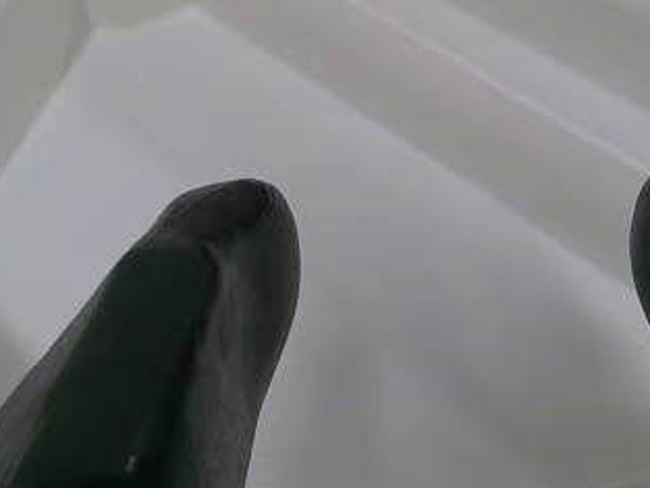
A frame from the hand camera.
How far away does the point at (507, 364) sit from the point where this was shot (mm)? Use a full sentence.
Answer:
In camera coordinates, the point at (507, 364) has a depth of 152 millimetres.
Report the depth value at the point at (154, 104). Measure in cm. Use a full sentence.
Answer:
Seen from the camera, the point at (154, 104) lies at a depth of 20.9 centimetres.
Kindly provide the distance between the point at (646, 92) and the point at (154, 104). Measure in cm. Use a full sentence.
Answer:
The point at (646, 92) and the point at (154, 104) sit about 11.7 centimetres from each other.
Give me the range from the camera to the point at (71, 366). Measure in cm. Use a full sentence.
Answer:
The point at (71, 366) appears at a camera distance of 6.6 centimetres.
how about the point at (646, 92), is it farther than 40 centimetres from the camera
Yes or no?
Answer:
no
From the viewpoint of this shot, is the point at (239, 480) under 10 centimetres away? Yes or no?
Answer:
yes
